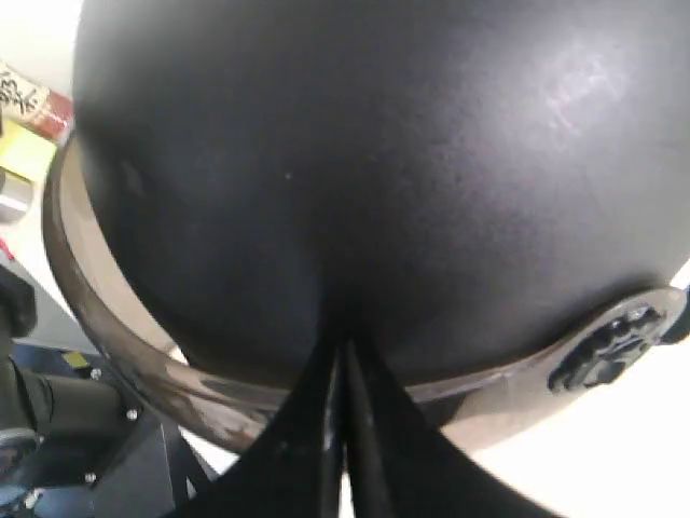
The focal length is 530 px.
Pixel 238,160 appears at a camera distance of 4.3 in.
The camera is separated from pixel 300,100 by 4.1 in.
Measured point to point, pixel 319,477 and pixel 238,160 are 2.5 in apart.
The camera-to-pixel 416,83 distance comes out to 3.9 in.
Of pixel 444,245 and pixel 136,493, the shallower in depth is pixel 444,245.
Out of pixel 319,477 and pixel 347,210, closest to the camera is pixel 319,477.
